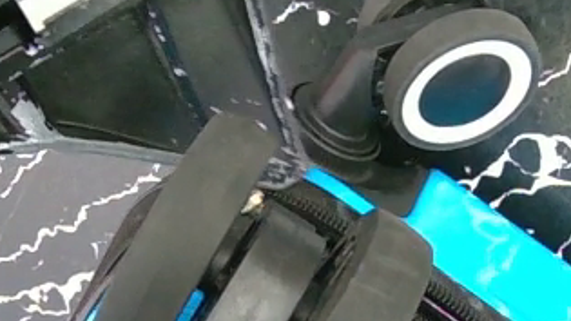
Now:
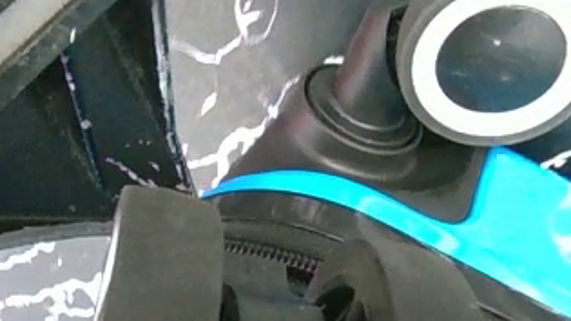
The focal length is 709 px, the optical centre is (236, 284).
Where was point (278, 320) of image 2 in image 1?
moved
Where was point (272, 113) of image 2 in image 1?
hidden
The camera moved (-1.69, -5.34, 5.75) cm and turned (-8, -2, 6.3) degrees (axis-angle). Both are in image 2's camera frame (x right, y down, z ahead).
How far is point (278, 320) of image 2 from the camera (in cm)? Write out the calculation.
In image 1: it moved, so can't triangulate
Estimated depth: about 10.8 cm
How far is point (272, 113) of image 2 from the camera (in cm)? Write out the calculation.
In image 1: hidden, so can't triangulate
Estimated depth: about 28.5 cm
